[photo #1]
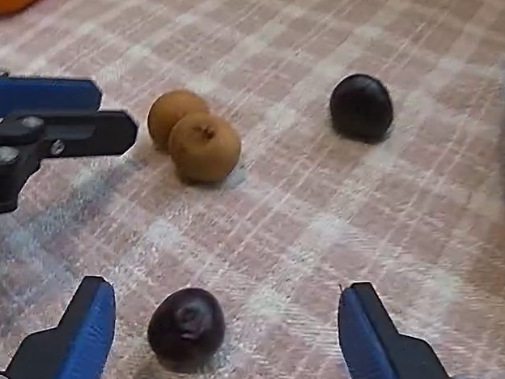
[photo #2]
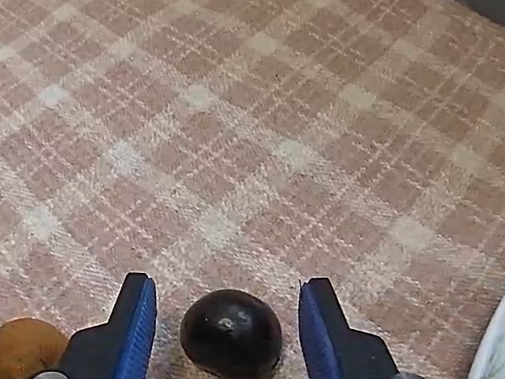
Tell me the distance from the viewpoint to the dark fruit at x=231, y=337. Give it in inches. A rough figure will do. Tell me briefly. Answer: Roughly 5 in from the viewpoint.
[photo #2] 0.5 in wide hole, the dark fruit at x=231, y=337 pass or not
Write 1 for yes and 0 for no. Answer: 0
